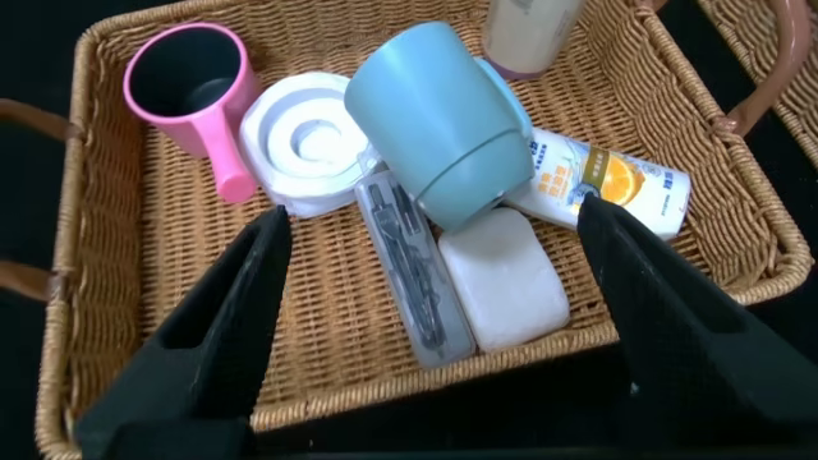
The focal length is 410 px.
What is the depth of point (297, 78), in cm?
30.3
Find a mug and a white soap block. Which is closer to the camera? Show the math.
Mug: at (192, 88), depth ≈ 33.2 cm
White soap block: at (501, 268), depth ≈ 24.5 cm
Comparison: 24.5 < 33.2
Closer: white soap block
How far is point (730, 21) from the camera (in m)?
0.346
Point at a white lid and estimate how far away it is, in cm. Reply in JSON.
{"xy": [311, 155], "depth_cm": 28.9}
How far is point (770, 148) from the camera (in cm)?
30.9
